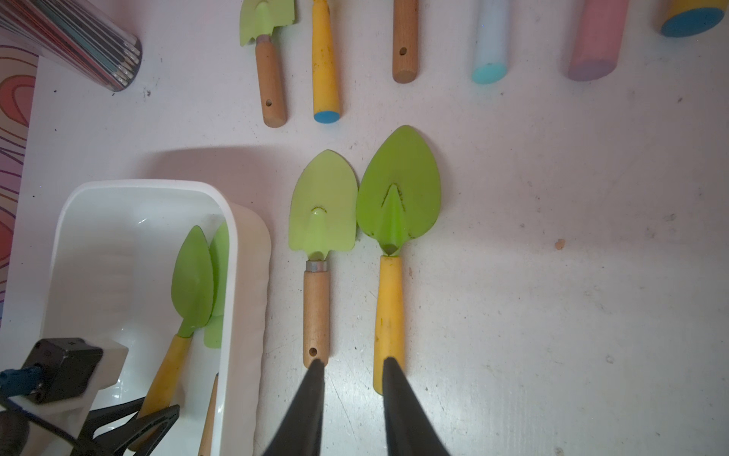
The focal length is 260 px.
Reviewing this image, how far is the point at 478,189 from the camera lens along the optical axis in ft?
0.689

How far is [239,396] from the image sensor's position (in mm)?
214

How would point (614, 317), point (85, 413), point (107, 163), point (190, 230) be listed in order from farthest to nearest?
point (107, 163)
point (190, 230)
point (85, 413)
point (614, 317)

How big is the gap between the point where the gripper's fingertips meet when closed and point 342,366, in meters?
0.156

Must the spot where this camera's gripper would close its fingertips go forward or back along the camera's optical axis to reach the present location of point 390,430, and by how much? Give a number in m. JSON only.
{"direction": "back", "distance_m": 0.019}

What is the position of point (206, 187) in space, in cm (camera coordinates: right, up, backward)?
(-12.0, 3.1, -21.2)

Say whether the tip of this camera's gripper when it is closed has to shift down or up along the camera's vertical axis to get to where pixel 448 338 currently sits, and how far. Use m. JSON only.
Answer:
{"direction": "down", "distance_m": 0.033}

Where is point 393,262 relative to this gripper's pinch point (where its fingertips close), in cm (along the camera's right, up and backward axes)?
(3.2, 2.5, -10.5)

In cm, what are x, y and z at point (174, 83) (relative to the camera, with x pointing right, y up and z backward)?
(-23.6, 17.9, -33.9)

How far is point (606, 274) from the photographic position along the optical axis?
178 millimetres

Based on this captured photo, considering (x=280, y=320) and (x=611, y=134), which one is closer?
(x=611, y=134)

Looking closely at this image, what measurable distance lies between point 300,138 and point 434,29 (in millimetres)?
157

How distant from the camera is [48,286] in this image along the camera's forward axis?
0.862 ft

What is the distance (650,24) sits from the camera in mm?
182

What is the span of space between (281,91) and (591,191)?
0.927 feet

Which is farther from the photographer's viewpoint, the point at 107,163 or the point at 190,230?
the point at 107,163

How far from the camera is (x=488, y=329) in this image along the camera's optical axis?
0.653ft

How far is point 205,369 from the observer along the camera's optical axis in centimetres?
27.8

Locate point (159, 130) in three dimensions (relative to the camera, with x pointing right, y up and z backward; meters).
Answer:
(-0.256, 0.120, -0.340)

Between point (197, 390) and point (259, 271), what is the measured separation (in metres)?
0.160

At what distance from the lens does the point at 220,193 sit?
0.207 m

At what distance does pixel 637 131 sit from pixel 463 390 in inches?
8.50

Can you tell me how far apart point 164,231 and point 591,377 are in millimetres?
430

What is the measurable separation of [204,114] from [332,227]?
224 mm

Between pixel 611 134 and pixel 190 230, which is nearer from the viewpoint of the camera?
pixel 611 134

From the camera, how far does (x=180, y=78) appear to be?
13.24 inches

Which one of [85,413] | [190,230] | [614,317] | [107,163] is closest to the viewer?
[614,317]
